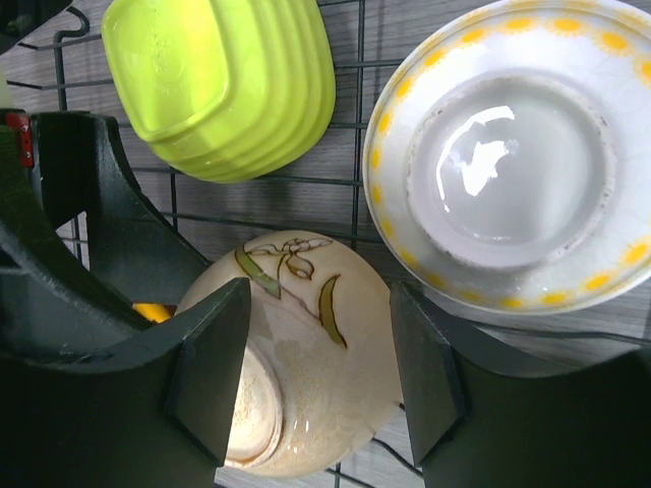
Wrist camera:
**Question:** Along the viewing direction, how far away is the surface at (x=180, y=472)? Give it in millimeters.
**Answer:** 82 mm

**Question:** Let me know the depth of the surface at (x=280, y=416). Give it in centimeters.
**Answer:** 13.0 cm

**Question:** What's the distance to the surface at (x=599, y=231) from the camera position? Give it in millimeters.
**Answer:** 105 mm

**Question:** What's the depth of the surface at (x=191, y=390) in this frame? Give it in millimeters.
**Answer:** 85 mm

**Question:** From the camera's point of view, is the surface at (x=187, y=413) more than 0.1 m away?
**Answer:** No

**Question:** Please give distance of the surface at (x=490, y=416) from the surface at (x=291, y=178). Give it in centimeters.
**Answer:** 17.1 cm

